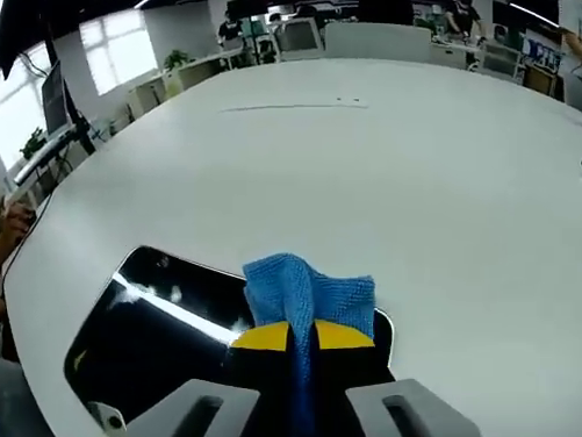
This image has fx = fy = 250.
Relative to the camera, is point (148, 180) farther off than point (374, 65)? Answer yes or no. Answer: No.
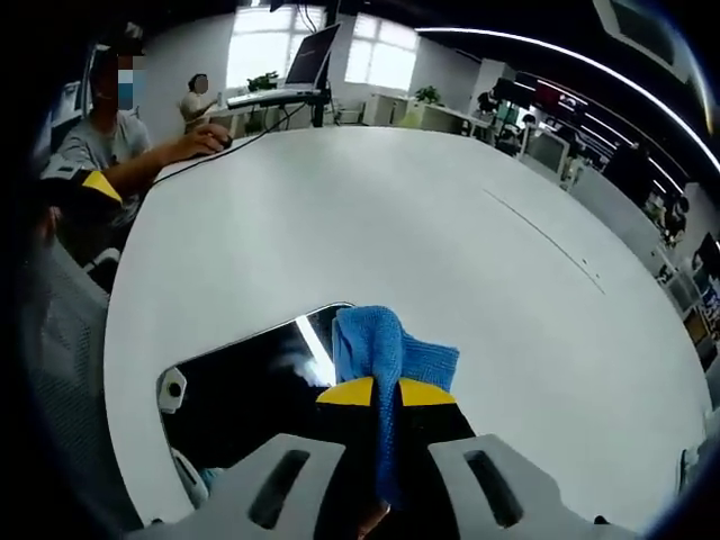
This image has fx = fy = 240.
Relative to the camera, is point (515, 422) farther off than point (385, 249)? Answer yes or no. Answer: No.
